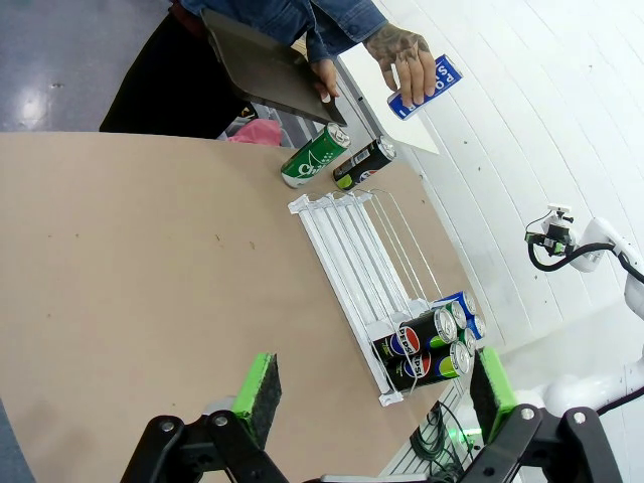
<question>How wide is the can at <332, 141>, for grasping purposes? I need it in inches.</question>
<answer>1.9</answer>
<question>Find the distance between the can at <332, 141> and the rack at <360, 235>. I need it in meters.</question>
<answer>0.231</answer>
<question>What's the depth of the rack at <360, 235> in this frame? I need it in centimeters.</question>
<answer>72.9</answer>
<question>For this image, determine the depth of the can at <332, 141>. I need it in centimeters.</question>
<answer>56.0</answer>
